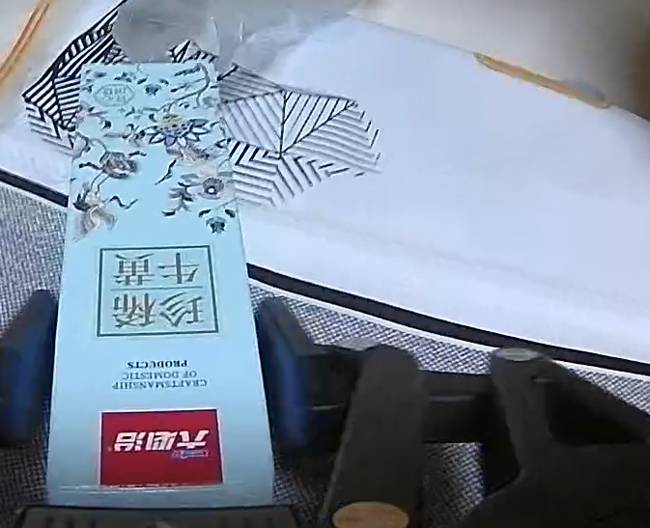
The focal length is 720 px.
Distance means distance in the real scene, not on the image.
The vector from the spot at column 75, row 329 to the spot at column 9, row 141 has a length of 11.1 cm.
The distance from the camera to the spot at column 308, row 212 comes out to 20.7 cm.
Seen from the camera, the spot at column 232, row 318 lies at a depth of 13.6 cm.
